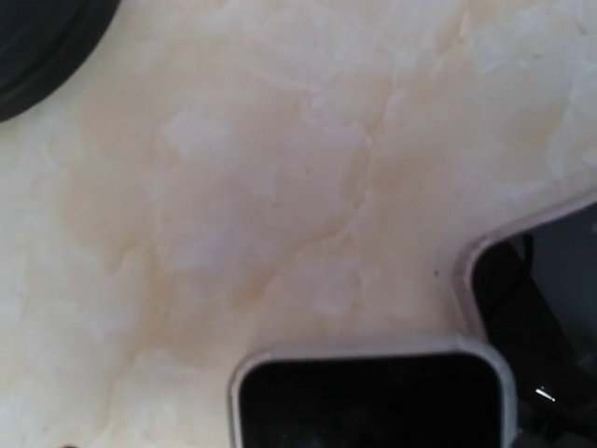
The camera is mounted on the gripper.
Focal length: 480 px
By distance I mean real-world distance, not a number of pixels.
As the crow flies, point (x=480, y=140) to point (x=439, y=25) is 0.040 m.
Measured in 3D, the distance from point (x=522, y=87) to point (x=352, y=369) is 0.102 m.
Of the two, point (x=522, y=87) and point (x=352, y=369), the farther is point (x=522, y=87).
Relative to the camera, point (x=263, y=217) sits at a depth of 0.140 m.
A string stretched from point (x=318, y=245) to point (x=159, y=178) would measure 0.052 m.
From the viewpoint of this photo, point (x=480, y=140) is 0.139 m away.
